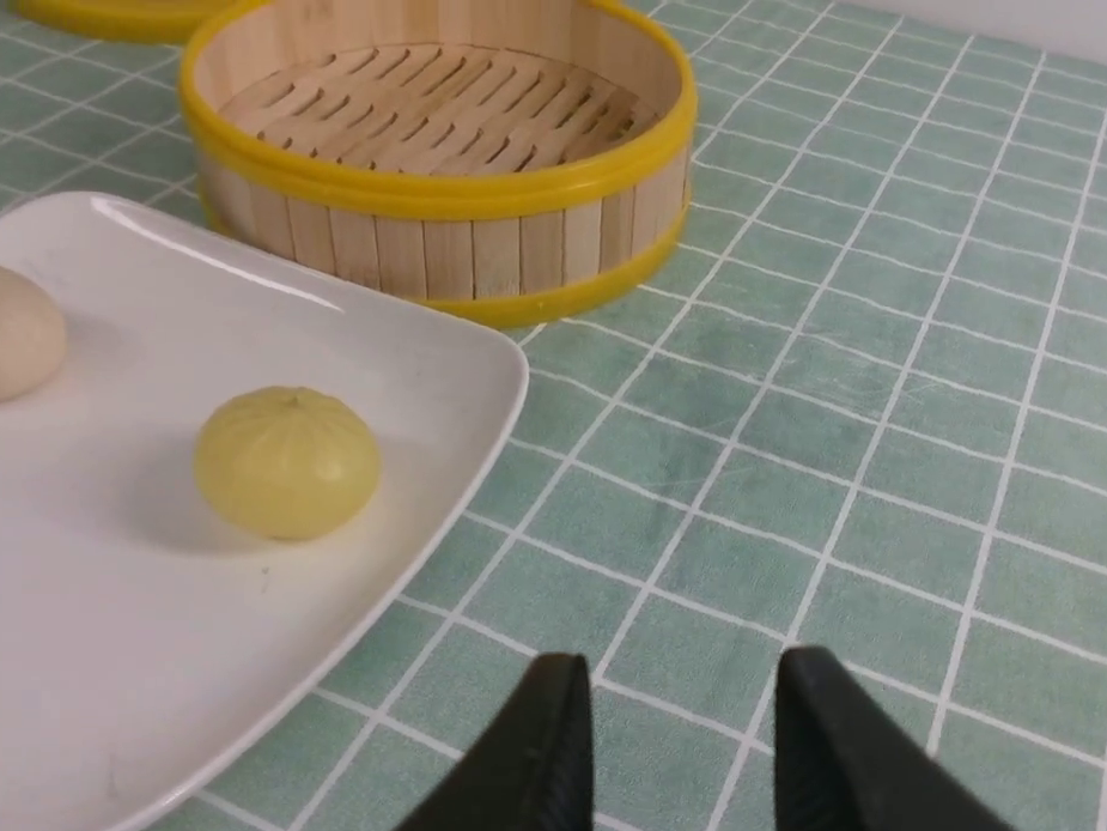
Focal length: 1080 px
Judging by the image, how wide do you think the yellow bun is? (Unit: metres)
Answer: 0.056
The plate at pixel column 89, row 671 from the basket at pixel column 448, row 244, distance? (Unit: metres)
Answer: 0.196
